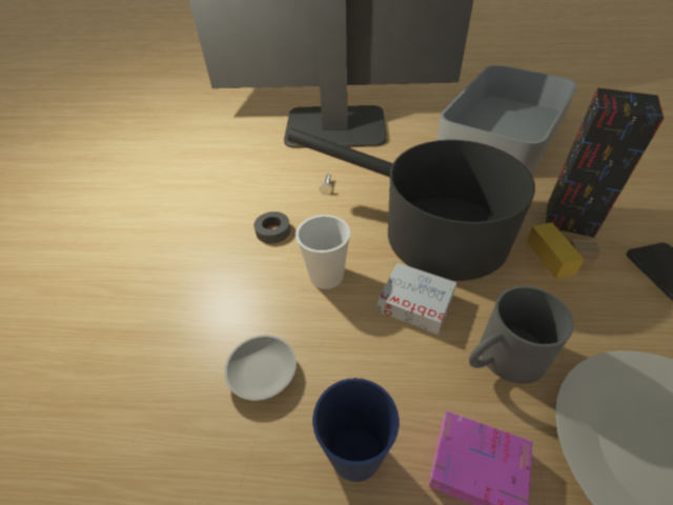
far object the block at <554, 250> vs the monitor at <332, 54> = monitor
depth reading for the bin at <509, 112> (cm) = 92.8
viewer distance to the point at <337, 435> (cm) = 43.8
